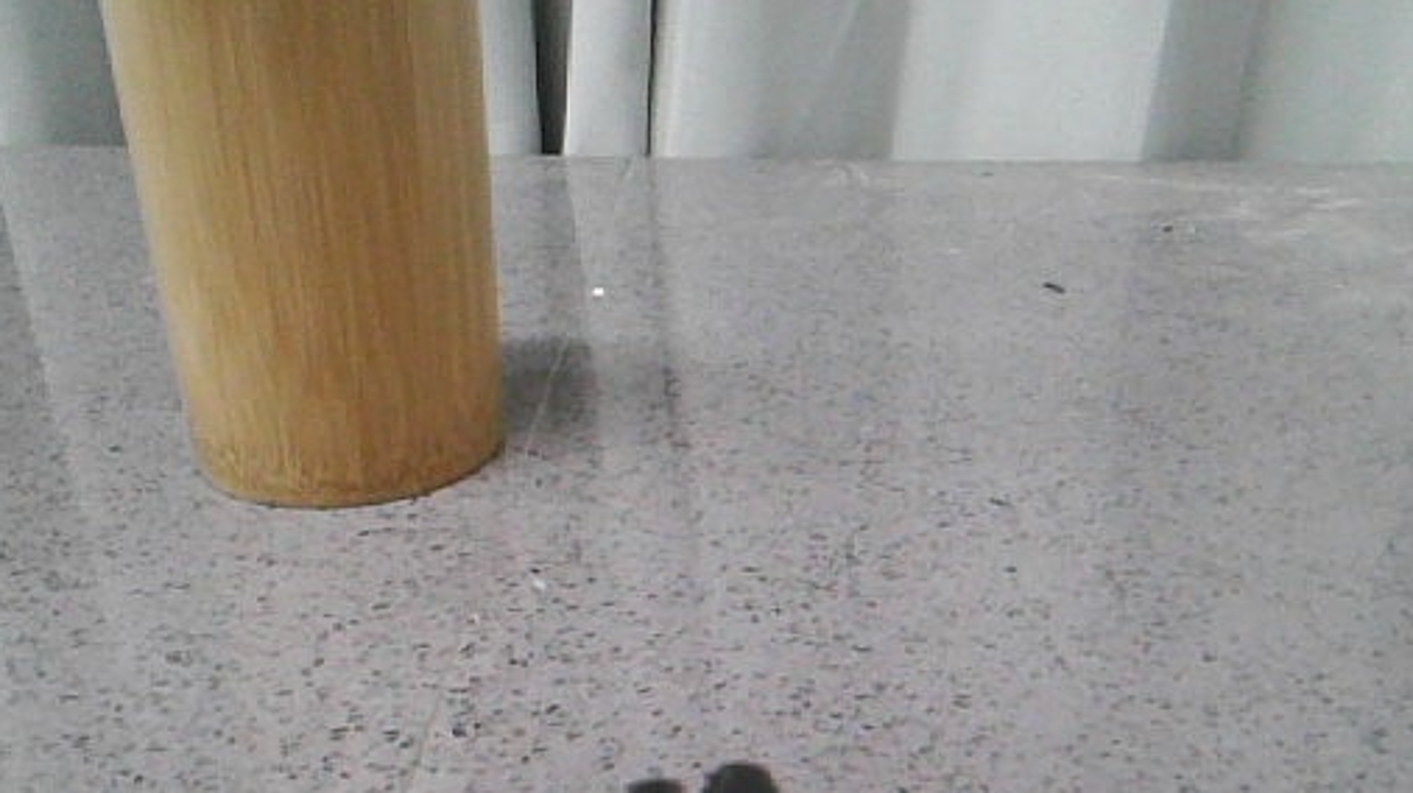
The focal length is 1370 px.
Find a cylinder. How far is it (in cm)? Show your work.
Location: (305, 205)
Opposite edges: (143, 221), (491, 192)
Size in the image = √((491 − 143)² + (221 − 192)²) = 349 px
Real size ≈ 7.9 cm
Depth = focal length × real size / size in the image = 1370 × 7.9 / 349 = 31.0 cm
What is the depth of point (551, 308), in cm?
47.2
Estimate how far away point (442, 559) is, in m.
0.314
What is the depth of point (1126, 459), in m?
0.365
